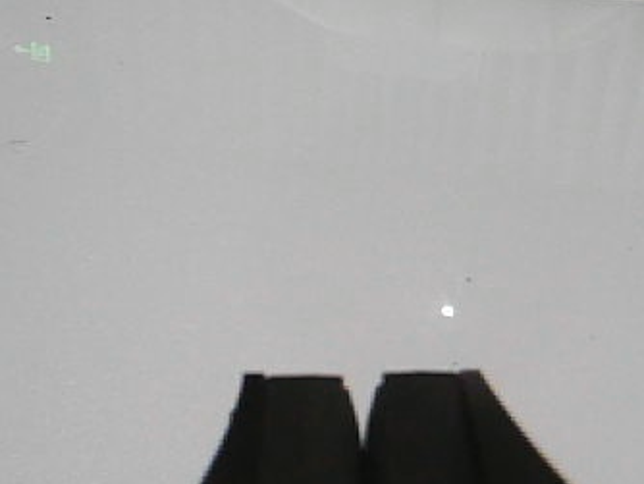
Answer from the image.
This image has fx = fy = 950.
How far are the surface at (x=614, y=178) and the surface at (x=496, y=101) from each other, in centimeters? Approx. 12.0 centimeters.
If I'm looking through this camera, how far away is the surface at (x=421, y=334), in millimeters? Approx. 418 millimeters.
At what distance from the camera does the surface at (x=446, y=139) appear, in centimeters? Approx. 58.6 centimeters.
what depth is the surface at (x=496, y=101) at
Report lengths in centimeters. Approx. 64.2 centimeters.
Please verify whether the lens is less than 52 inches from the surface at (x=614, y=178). Yes.
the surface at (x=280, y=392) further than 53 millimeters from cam Yes.
